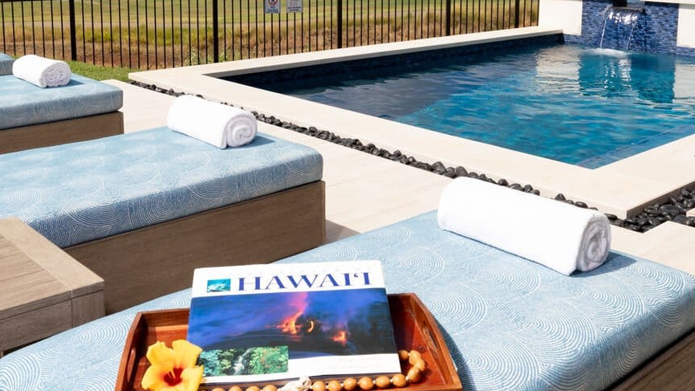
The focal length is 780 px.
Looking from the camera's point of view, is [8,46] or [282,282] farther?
[8,46]

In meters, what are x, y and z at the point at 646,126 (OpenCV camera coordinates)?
(2.67, -0.63, 6.89)

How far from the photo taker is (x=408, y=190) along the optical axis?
4558 millimetres

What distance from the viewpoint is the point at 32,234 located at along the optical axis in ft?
8.22

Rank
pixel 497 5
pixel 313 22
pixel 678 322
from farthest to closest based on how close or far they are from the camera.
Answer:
pixel 313 22 → pixel 497 5 → pixel 678 322

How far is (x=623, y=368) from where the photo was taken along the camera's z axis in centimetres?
193

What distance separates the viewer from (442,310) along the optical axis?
1970mm

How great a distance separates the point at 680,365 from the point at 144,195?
1930 millimetres

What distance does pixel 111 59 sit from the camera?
465 inches

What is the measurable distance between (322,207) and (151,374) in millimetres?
2113

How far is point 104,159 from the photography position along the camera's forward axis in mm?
3397

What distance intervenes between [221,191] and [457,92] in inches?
214

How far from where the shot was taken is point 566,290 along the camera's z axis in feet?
6.88

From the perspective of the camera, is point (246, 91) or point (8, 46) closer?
point (246, 91)

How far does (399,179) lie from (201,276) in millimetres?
3045

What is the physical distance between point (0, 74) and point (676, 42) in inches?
336

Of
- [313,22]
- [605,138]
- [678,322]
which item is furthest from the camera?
[313,22]

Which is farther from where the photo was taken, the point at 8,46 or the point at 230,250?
the point at 8,46

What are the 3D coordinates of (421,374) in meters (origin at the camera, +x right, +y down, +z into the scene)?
(0.15, 0.35, 1.62)

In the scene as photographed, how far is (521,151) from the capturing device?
6.19m

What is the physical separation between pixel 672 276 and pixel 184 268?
1808 mm

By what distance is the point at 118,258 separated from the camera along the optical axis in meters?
2.94

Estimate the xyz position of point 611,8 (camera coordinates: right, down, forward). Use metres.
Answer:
(3.81, -2.70, 10.92)
